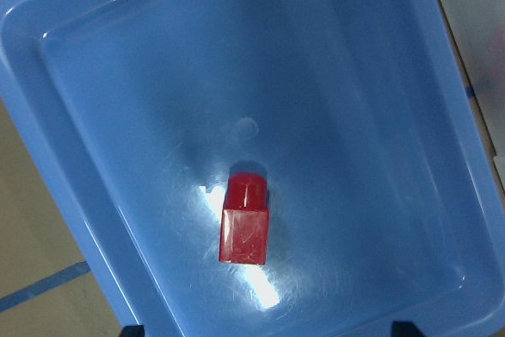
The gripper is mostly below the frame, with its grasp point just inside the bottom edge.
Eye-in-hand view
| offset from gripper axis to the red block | Left by 0.7 cm and up by 2.4 cm. |
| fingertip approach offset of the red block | 9.9 cm. |
